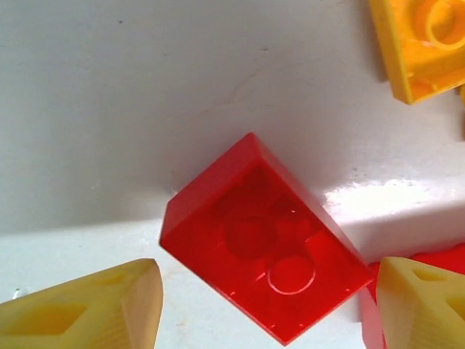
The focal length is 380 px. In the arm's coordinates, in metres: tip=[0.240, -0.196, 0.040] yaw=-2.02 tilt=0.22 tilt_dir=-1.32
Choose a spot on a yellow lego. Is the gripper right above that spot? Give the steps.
Yellow lego: at (458, 14)
Where the gripper would land: (268, 278)
Gap right in the picture ≈ 0.050 m
Gap up in the picture ≈ 0.062 m
Picture right, in the arm's axes = (cos(yaw), sin(yaw)) = (cos(-2.02), sin(-2.02)) = (-0.434, -0.901)
Picture up, in the arm's axes = (-sin(yaw), cos(yaw)) = (0.901, -0.434)
Move = gap right × picture right + gap up × picture up = 0.050 × (-0.434, -0.901) + 0.062 × (0.901, -0.434) = (0.034, -0.072) m
New position = tip + move = (0.240, -0.196) + (0.034, -0.072) = (0.274, -0.268) m
Distance to move = √(0.034² + (-0.072)²) = 0.080 m
Lined up (within 0.02 m)? 0.080 ≥ 0.02, so no
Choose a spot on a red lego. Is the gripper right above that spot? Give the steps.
Red lego: at (248, 229)
Where the gripper would land: (268, 278)
Gap right in the picture ≈ -0.004 m
Gap up in the picture ≈ 0.013 m
Picture right, in the arm's axes = (cos(yaw), sin(yaw)) = (cos(-2.02), sin(-2.02)) = (-0.434, -0.901)
Picture up, in the arm's axes = (-sin(yaw), cos(yaw)) = (0.901, -0.434)
Move = gap right × picture right + gap up × picture up = -0.004 × (-0.434, -0.901) + 0.013 × (0.901, -0.434) = (0.013, -0.002) m
New position = tip + move = (0.240, -0.196) + (0.013, -0.002) = (0.253, -0.198) m
Distance to move = √(0.013² + (-0.002)²) = 0.013 m
Lined up (within 0.02 m)? 0.013 < 0.02, so yes
